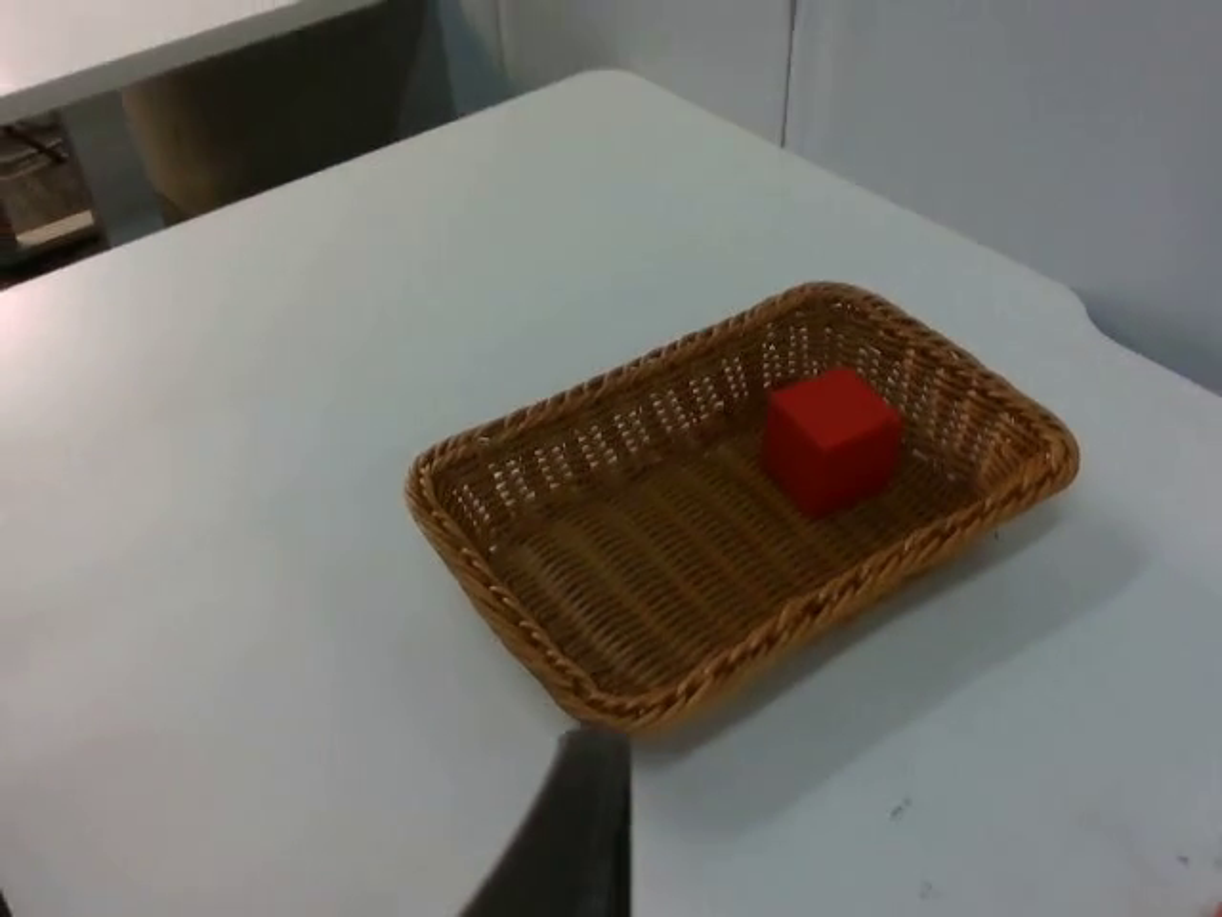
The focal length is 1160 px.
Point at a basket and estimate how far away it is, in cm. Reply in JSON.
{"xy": [608, 520], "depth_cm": 60.4}
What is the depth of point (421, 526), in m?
0.53
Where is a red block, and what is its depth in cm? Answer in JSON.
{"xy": [833, 430], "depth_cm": 57.0}
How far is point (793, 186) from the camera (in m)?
0.88
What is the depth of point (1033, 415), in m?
0.58
